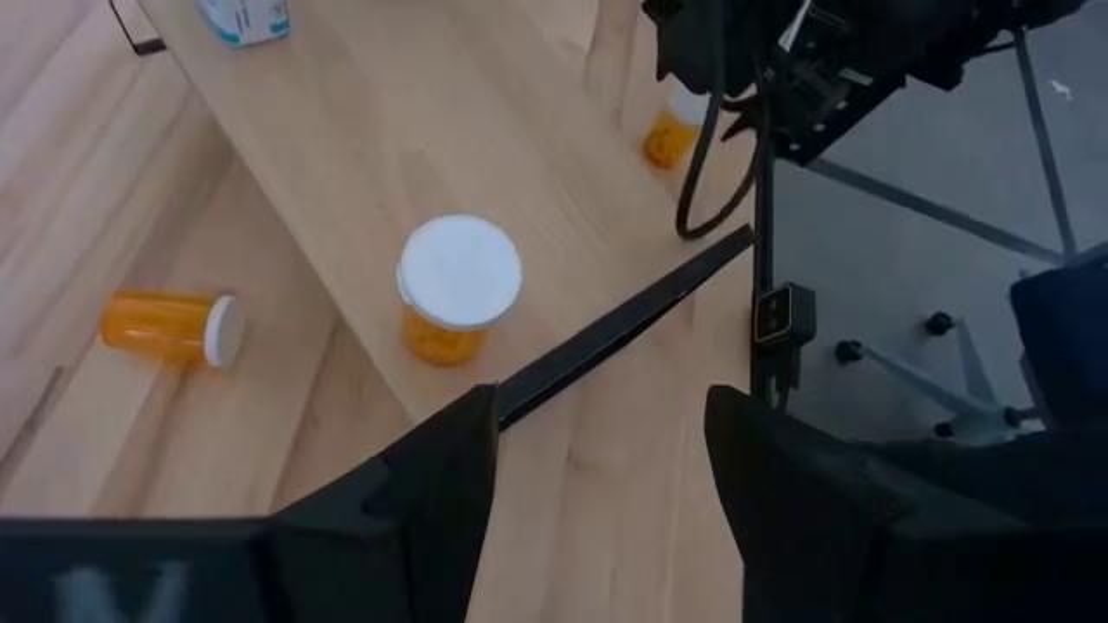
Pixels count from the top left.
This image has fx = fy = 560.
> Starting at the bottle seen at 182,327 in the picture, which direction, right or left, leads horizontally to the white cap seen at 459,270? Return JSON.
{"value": "right"}
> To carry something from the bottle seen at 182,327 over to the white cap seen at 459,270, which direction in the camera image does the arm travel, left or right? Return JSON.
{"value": "right"}
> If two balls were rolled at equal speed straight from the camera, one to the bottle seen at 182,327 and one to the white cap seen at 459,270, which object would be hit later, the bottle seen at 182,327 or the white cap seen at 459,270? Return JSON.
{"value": "the bottle"}
